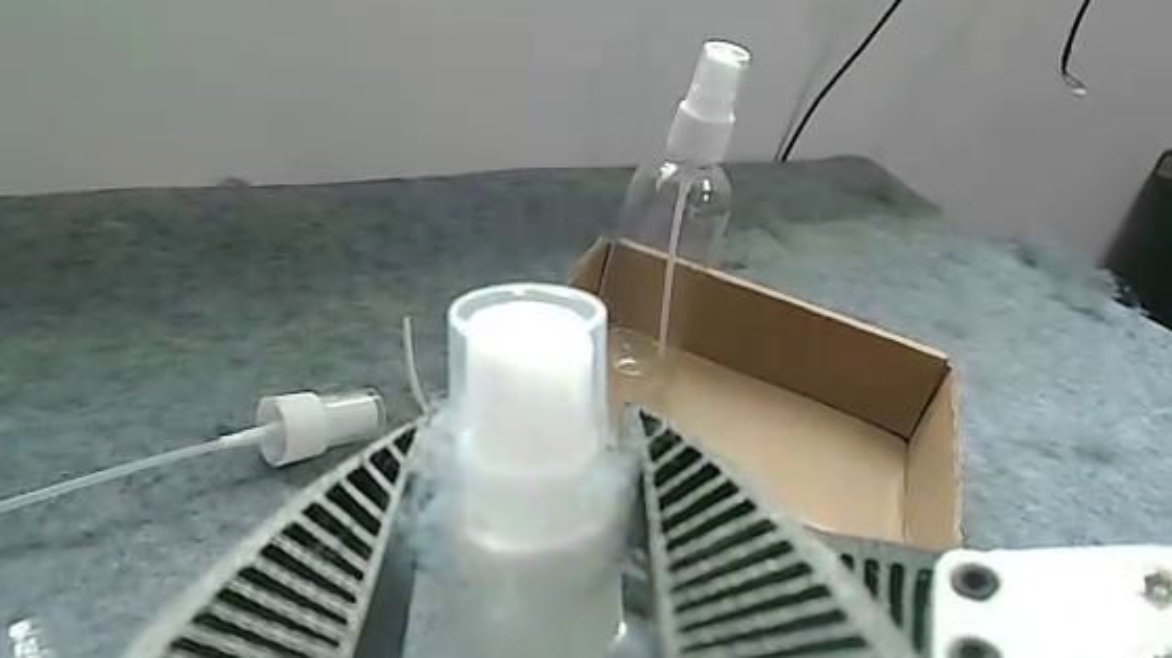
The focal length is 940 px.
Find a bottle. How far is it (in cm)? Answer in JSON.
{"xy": [680, 195], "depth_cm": 37.3}
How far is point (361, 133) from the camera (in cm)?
52.0
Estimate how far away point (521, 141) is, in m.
0.580
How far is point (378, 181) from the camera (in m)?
0.515
